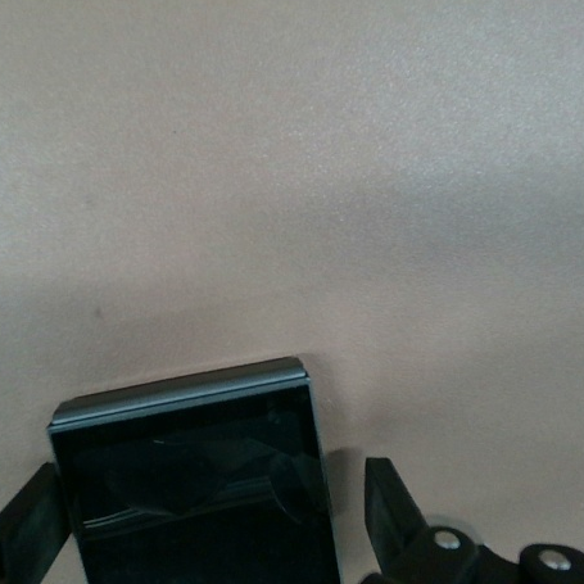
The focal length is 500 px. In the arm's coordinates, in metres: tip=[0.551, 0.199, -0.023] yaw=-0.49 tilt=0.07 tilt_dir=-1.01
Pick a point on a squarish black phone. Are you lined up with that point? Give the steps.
Squarish black phone: at (197, 481)
Going straight down, the gripper lands at: (220, 469)
Gap right in the image: about -0.007 m
Gap up in the image: about 0.011 m (measured parallel to the ground, though from here the point appears below the landing spot)
Image right, in the arm's axes = (cos(yaw), sin(yaw)) = (cos(-0.49), sin(-0.49)) = (0.882, -0.471)
Image up, in the arm's axes = (-sin(yaw), cos(yaw)) = (0.471, 0.882)
Move = gap right * image right + gap up * image up = -0.007 * (0.882, -0.471) + 0.011 * (0.471, 0.882) = (-0.001, 0.013) m
Goal = tip + move = (0.551, 0.199) + (-0.001, 0.013) = (0.550, 0.212) m
Length of the move = sqrt((-0.001)^2 + 0.013^2) = 0.013 m
Lined up (within 0.02 m)? 0.013 < 0.02, so yes
